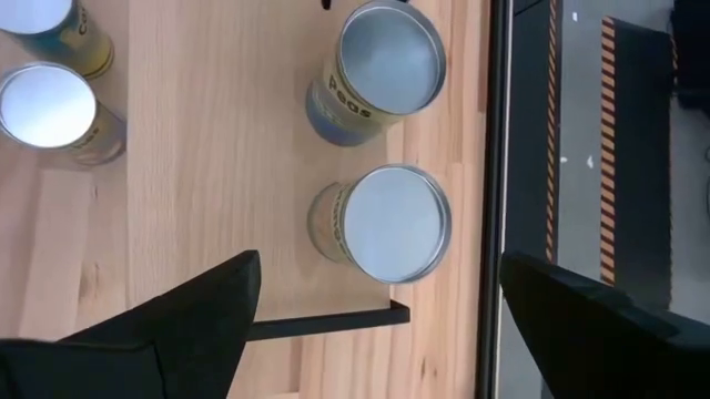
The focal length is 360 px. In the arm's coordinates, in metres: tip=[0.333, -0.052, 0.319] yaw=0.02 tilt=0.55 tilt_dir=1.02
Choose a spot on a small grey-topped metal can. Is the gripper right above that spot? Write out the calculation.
Small grey-topped metal can: at (378, 82)
Spot straight below the gripper: (292, 246)
Offset right in the image ≈ 0.033 m
Offset up in the image ≈ 0.096 m
Image right, in the arm's axes = (cos(yaw), sin(yaw)) = (cos(0.02), sin(0.02)) = (1.000, 0.020)
Image up, in the arm's axes = (-sin(yaw), cos(yaw)) = (-0.020, 1.000)
Move = offset right * image right + offset up * image up = 0.033 * (1.000, 0.020) + 0.096 * (-0.020, 1.000) = (0.031, 0.097) m
New position = tip + move = (0.333, -0.052) + (0.031, 0.097) = (0.364, 0.045) m
Distance to move = sqrt(0.031^2 + 0.097^2) = 0.102 m
Lined up (within 0.02 m)? 0.102 >= 0.02, so no
